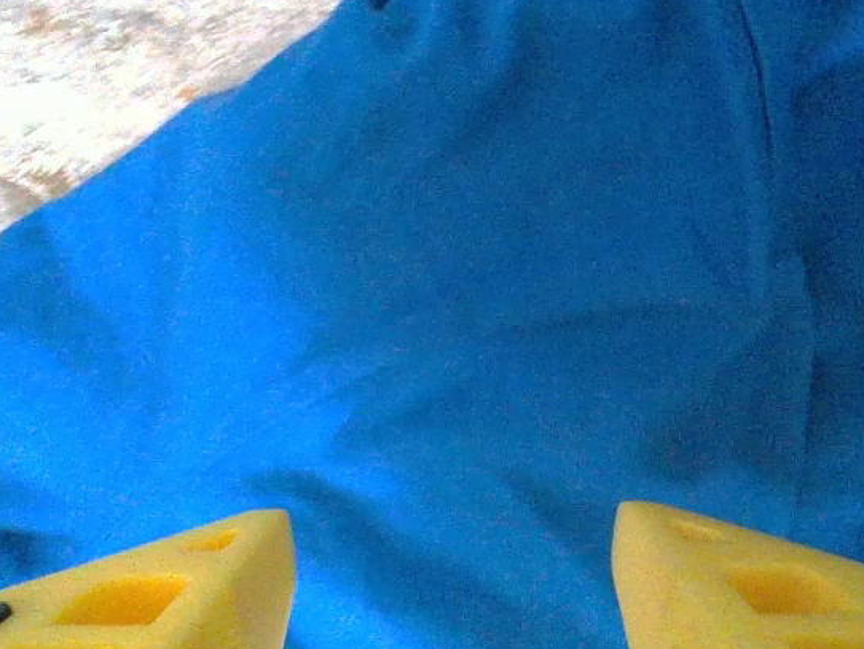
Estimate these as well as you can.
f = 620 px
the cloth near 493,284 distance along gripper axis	3 cm.
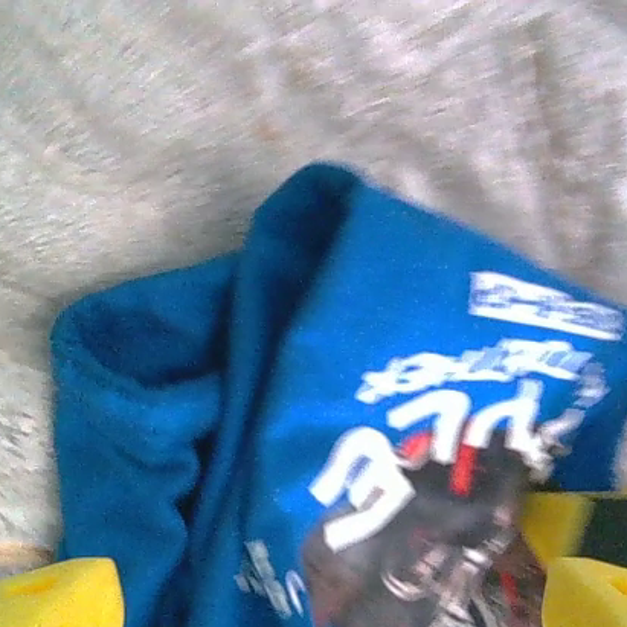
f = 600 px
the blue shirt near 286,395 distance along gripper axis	6 cm.
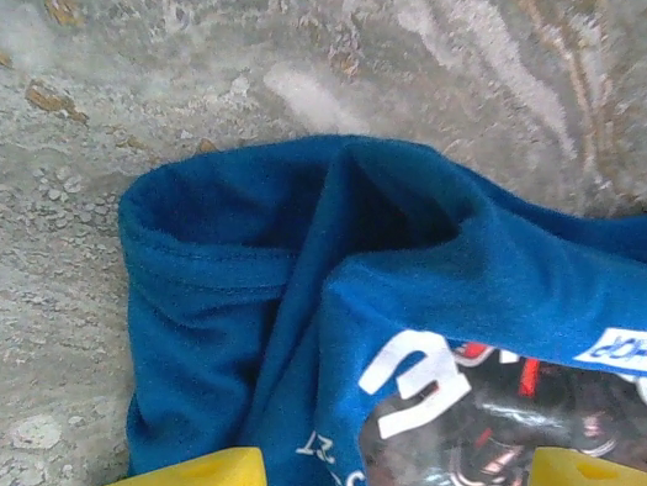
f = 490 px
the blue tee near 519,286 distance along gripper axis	2 cm.
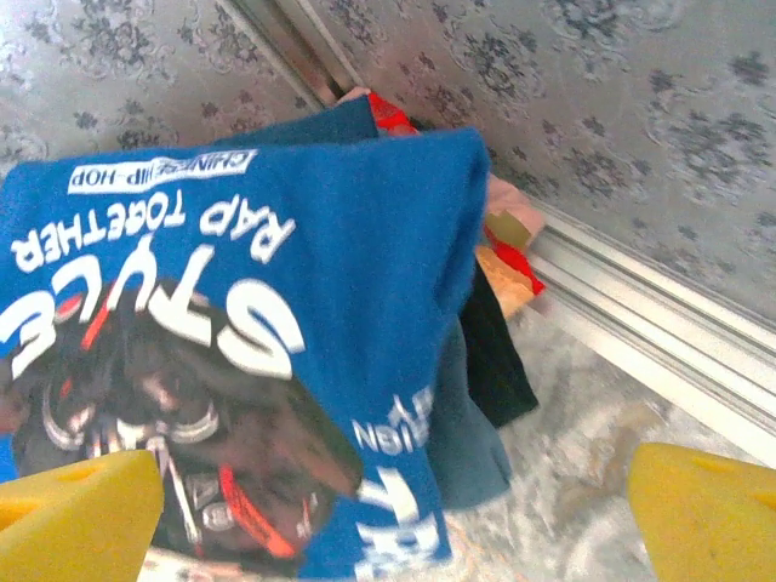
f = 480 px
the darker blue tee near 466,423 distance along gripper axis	10 cm.
